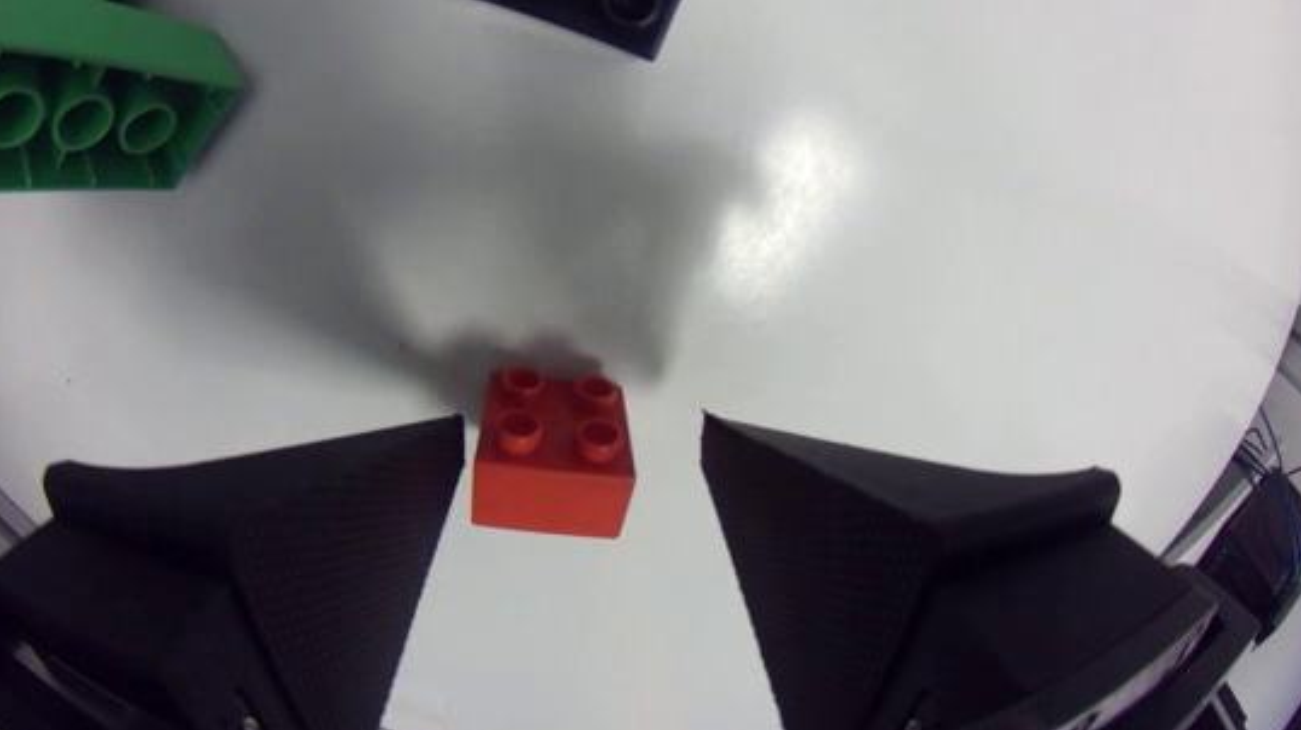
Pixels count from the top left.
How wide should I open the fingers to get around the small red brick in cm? 3.0
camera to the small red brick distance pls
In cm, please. 10.3
